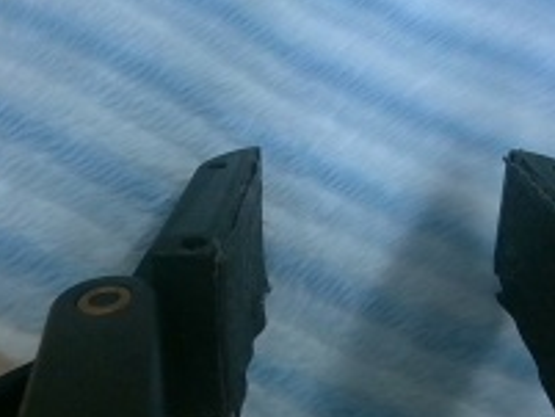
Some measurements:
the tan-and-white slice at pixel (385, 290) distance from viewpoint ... Not in this picture.
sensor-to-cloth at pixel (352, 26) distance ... 142 mm.
